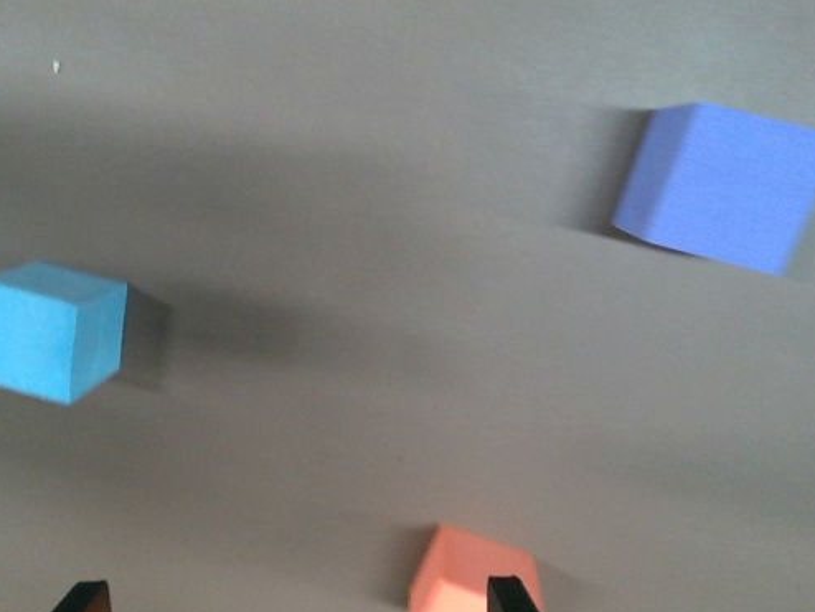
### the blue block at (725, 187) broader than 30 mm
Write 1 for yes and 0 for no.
1

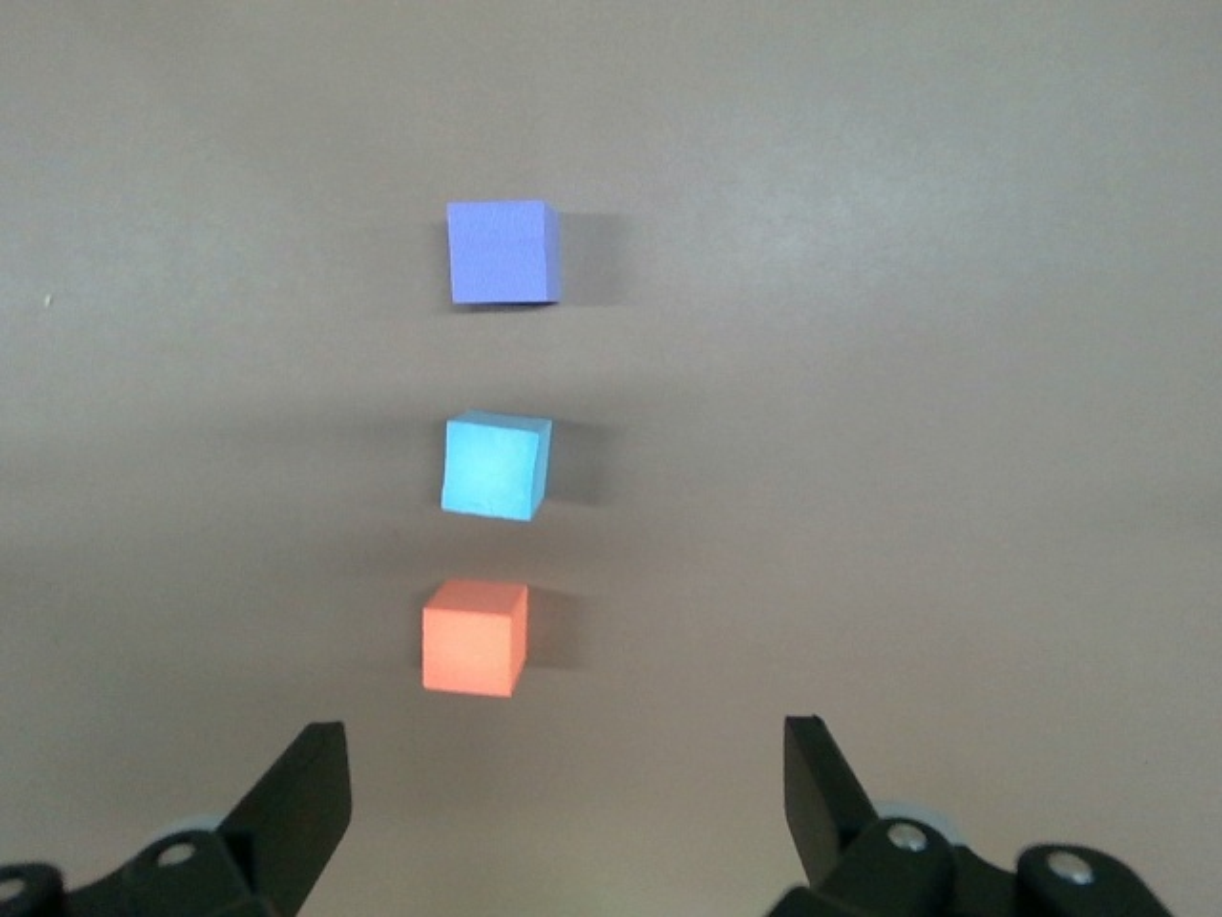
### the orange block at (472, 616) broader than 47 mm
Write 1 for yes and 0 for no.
1

